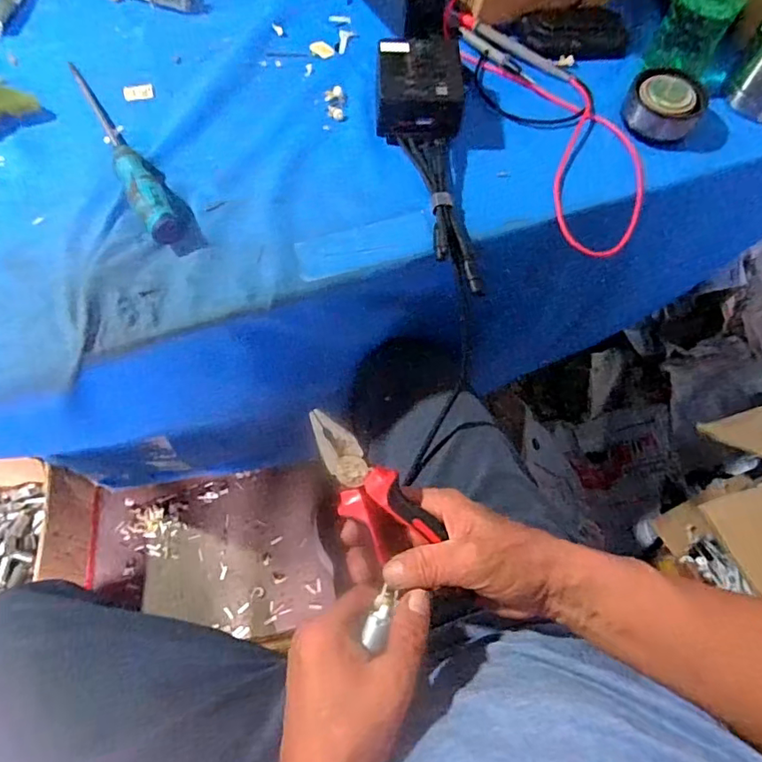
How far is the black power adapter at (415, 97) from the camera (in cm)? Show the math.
Opposite edges: (420, 38), (420, 141)
True size across the line of sight ≈ 9.2 cm
Apparent size = 141 − 38 = 103 px
Focal length ≈ 540 px
Distance from the camera = focal length × true size ÷ apparent size = 540 × 9.2 ÷ 103 = 48.2 cm
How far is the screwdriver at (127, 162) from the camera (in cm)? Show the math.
Opposite edges: (69, 64), (186, 230)
True size across the line of sight ≈ 17.3 cm
Apparent size = √((186 − 69)² + (230 − 64)²) = 203 px
Distance from the camera = focal length × true size ÷ apparent size = 540 × 17.3 ÷ 203 = 46.0 cm
